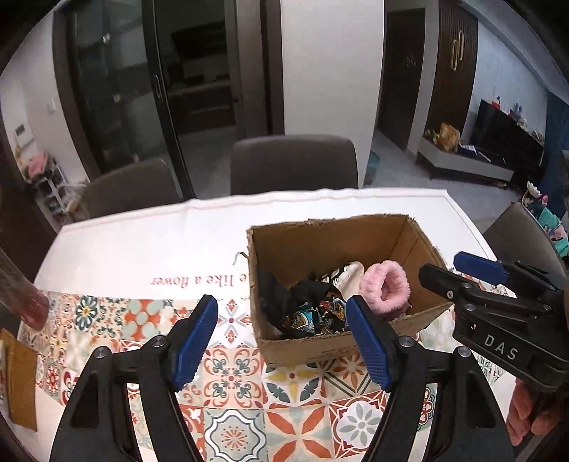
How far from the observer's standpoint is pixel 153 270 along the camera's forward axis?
410mm

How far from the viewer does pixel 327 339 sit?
182 millimetres

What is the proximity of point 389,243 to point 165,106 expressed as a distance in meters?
1.437

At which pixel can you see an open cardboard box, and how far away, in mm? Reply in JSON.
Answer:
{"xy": [306, 245], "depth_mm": 306}

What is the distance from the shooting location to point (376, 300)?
0.266m

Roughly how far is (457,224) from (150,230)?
0.843 m

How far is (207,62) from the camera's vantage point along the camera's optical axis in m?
2.306

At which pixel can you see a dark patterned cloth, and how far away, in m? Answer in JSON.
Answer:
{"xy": [313, 313], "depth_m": 0.241}

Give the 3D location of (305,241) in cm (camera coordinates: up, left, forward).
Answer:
(0.1, -3.2, 29.8)

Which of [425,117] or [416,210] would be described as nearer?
[416,210]

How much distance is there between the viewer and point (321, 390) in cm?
26.0

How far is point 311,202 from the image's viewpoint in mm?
540

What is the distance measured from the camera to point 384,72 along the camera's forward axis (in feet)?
7.499

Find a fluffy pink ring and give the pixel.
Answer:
(386,286)

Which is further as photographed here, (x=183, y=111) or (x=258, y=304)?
(x=183, y=111)

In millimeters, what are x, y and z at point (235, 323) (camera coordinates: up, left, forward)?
(-134, 77, 338)

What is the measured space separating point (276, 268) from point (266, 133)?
1.266m

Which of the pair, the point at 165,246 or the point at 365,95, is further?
the point at 365,95

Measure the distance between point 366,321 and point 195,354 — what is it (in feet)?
0.265

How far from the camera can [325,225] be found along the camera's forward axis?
11.04 inches
